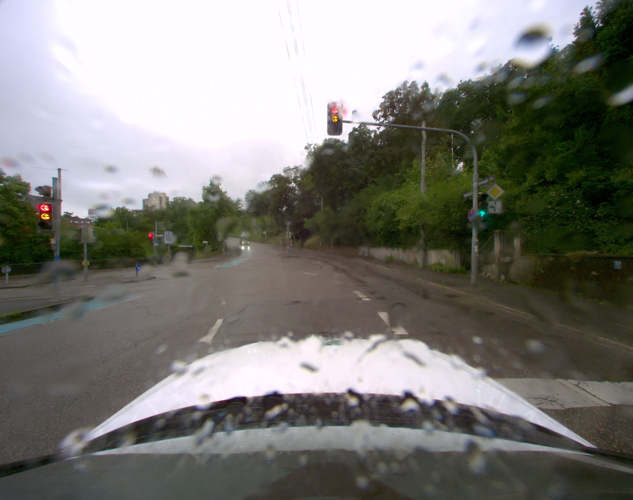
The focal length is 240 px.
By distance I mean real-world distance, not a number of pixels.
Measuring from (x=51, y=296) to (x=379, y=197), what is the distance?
65.0 ft

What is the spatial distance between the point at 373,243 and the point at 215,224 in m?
22.9

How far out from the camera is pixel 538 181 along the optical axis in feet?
24.9

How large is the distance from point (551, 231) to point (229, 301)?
10.1m

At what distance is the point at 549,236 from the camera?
739cm

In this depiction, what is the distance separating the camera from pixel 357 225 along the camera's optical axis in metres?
25.6

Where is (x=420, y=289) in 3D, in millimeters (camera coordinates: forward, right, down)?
(8712, 3665, 1481)

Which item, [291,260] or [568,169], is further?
[291,260]

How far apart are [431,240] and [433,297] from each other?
7717mm

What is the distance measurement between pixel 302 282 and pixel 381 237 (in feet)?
45.6

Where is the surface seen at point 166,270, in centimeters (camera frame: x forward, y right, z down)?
(1858, -1209, 171)

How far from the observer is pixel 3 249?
21.0 metres

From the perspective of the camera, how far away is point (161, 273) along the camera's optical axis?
1666cm

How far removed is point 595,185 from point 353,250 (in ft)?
83.0

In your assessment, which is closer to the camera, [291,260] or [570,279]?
[570,279]

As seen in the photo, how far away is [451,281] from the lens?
9.70 m

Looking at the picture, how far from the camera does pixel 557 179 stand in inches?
293

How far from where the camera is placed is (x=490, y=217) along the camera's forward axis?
1120 centimetres

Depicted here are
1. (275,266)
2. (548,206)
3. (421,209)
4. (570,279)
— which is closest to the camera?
(570,279)

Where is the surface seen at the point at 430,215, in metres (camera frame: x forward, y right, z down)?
(14.22, 6.60, -1.96)

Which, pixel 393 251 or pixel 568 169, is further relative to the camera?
pixel 393 251

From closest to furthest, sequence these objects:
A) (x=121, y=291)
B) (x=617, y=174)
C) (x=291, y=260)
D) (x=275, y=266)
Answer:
1. (x=617, y=174)
2. (x=121, y=291)
3. (x=275, y=266)
4. (x=291, y=260)

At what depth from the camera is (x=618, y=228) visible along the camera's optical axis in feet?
20.0
